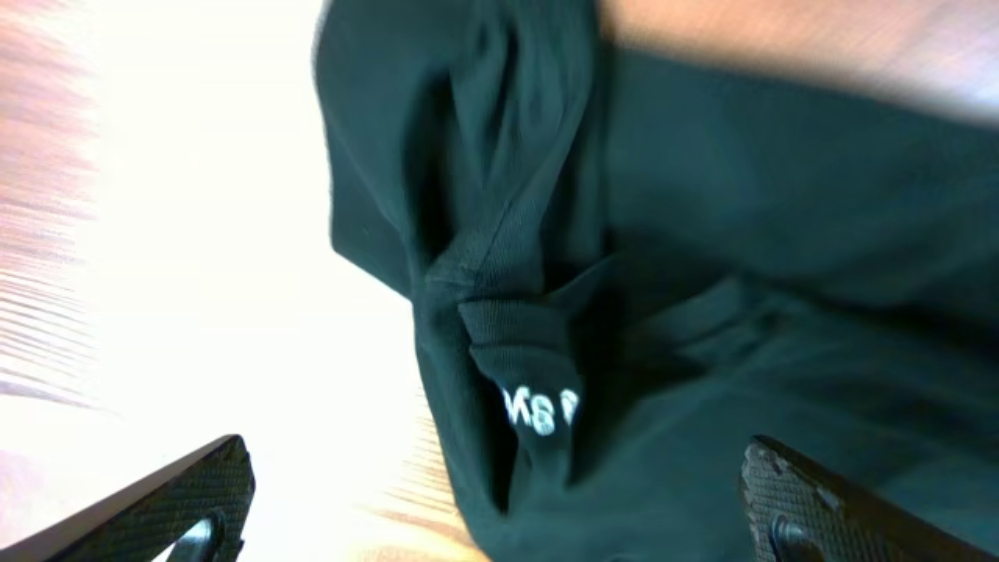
Input: Gripper pointing at the dark garment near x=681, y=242 with under 34 millimetres of offset from its axis? Return a boolean.
Output: false
Input: Relative to my gripper, is the small white logo near x=528, y=408 on the left or the right?
Output: right
Input: How far ahead along the tool axis is the dark garment from the TCP?
Output: about 133 millimetres
